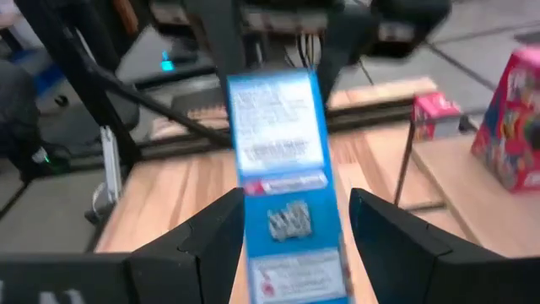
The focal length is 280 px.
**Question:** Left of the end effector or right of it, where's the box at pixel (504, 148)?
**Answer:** Right for the box at pixel (504, 148).

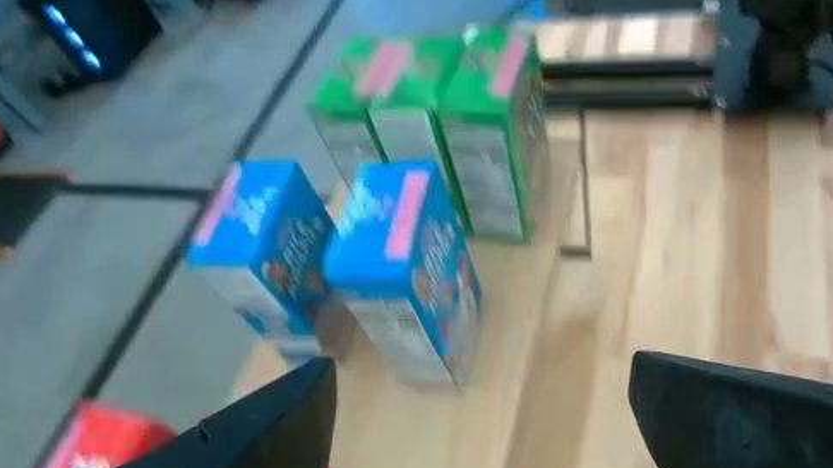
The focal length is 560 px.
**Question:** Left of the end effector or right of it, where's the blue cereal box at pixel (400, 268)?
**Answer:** Left for the blue cereal box at pixel (400, 268).

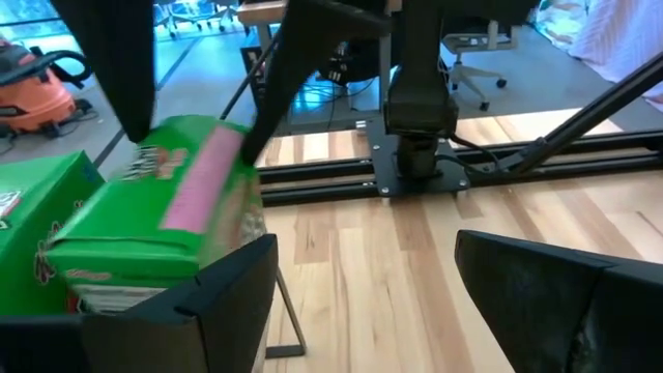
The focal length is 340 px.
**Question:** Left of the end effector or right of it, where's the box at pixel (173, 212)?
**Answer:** Left for the box at pixel (173, 212).

